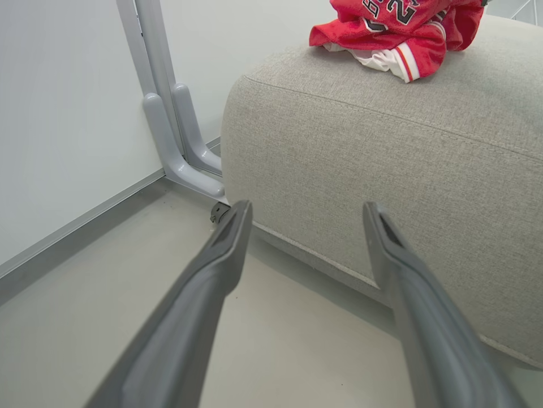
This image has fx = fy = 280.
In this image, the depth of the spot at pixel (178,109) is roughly 57.6 centimetres.
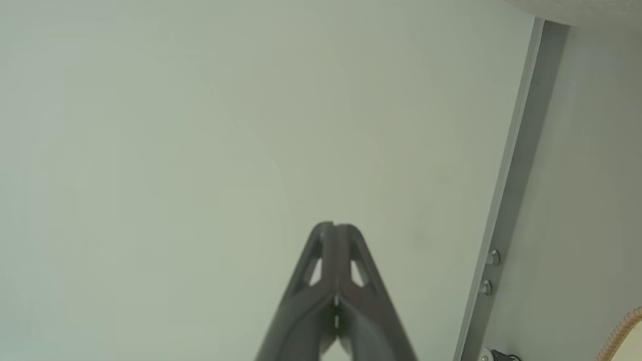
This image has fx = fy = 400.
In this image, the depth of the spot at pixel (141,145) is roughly 72.0 centimetres.
